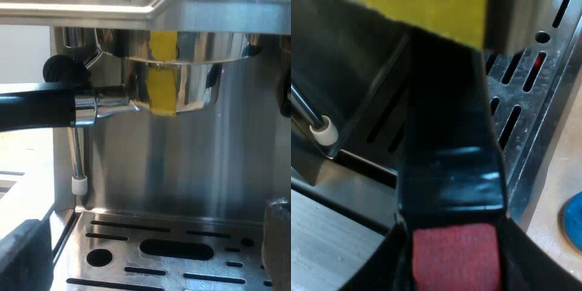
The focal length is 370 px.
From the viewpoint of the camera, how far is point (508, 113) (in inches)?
9.83

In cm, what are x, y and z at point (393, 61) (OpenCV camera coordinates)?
(-3.2, -6.2, 27.2)

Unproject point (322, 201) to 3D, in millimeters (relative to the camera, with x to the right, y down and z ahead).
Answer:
(-72, 36, 234)

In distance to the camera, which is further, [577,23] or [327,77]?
[577,23]

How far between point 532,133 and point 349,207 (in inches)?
5.01

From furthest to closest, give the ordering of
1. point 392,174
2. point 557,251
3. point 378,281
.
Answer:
point 557,251
point 392,174
point 378,281

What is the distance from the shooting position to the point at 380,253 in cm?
8.3

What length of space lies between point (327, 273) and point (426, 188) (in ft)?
0.508

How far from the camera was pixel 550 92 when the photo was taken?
0.840 feet

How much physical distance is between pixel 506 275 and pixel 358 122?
18.5 centimetres

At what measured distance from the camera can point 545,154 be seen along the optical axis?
24.1 centimetres

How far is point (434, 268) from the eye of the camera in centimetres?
8.5

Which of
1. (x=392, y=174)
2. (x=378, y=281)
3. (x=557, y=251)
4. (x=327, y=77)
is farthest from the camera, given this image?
(x=557, y=251)

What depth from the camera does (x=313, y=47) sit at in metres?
0.193

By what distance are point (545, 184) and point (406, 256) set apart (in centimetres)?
22.1

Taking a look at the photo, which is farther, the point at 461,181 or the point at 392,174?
the point at 392,174

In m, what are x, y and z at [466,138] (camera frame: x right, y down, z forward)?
(0.008, -0.002, 0.096)

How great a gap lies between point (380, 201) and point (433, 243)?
0.147 metres

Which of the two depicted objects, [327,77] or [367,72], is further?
[367,72]

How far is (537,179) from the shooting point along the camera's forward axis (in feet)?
0.777

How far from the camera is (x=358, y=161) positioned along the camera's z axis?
23.9 cm

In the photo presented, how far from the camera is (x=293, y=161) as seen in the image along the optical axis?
21.3 cm

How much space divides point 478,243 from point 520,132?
0.165 meters
